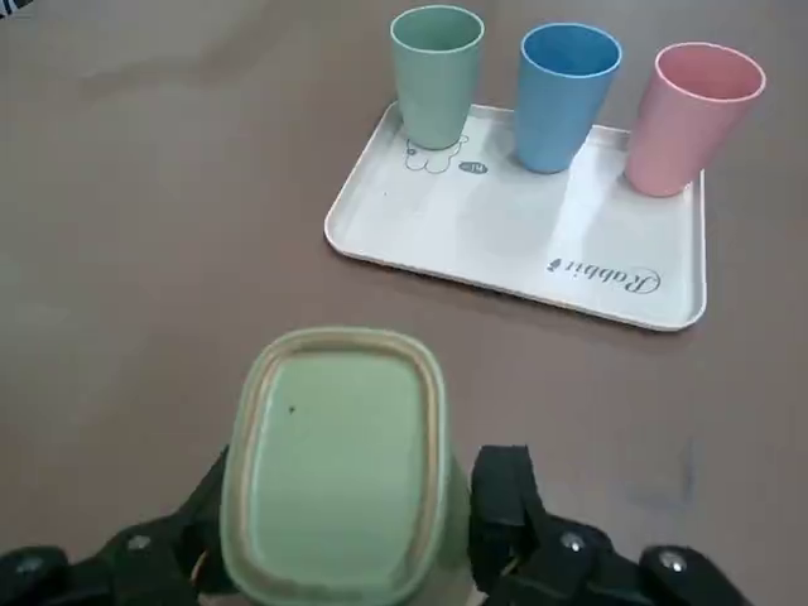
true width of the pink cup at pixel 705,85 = 0.07 m
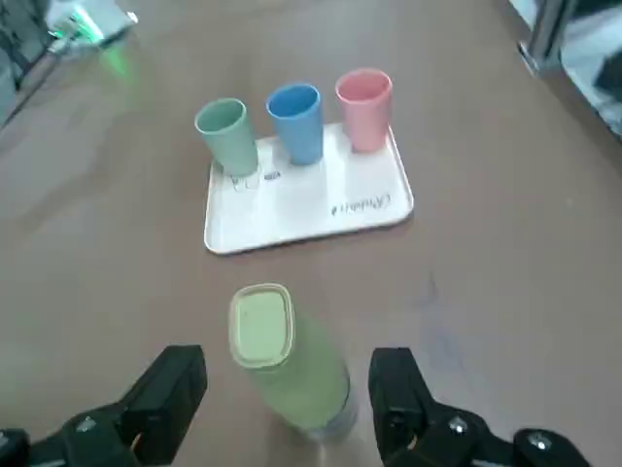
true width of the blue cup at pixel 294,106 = 0.07 m
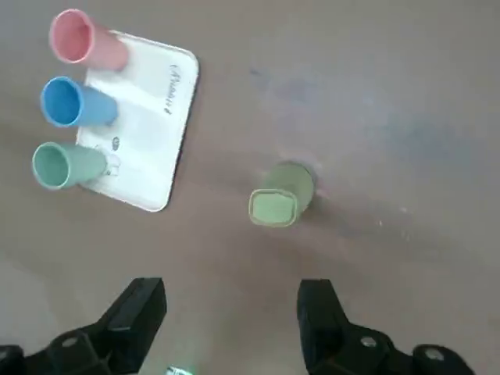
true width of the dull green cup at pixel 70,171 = 0.08 m
